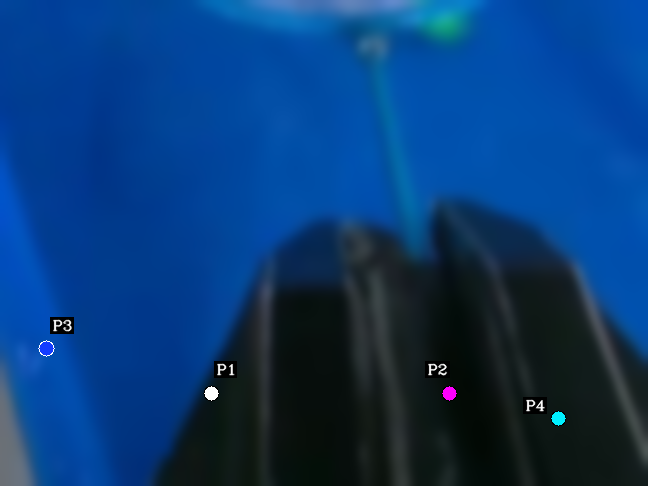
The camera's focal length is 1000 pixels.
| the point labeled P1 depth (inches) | 3 |
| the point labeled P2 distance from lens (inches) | 3 |
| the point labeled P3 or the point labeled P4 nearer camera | point labeled P4 |
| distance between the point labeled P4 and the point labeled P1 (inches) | 1 |
